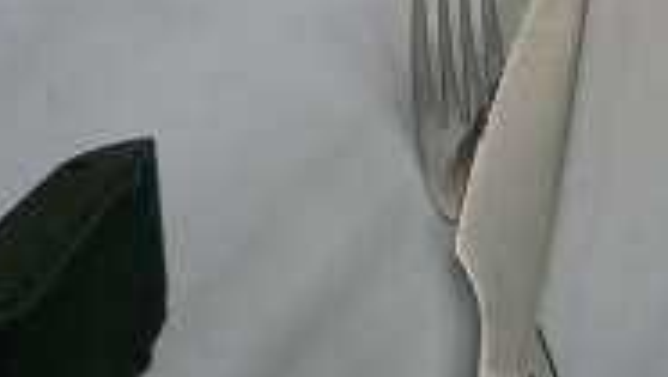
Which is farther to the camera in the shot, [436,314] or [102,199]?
[436,314]

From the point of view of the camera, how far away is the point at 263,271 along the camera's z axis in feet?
0.56

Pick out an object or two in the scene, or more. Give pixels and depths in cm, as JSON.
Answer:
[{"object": "knife", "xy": [515, 184], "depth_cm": 17.8}, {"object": "fork", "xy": [450, 66], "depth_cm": 18.8}]

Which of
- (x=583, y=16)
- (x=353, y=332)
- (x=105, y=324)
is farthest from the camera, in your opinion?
(x=583, y=16)

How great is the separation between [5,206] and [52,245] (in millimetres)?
104

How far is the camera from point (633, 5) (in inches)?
7.81

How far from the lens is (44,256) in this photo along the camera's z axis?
2.83 inches

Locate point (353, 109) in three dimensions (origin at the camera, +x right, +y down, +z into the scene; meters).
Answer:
(0.005, -0.019, 0.182)

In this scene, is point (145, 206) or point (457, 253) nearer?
point (145, 206)

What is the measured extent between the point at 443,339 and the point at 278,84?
6.9 centimetres

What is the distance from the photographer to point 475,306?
6.76 inches

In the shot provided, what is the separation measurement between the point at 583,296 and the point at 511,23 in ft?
0.23

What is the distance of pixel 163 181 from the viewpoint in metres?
0.17

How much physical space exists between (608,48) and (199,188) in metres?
0.11

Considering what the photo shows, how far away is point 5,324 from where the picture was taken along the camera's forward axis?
65 millimetres

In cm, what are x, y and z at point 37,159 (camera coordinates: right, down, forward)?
(-6.4, -0.7, 17.2)

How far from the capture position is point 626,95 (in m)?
0.19

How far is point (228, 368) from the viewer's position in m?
0.16
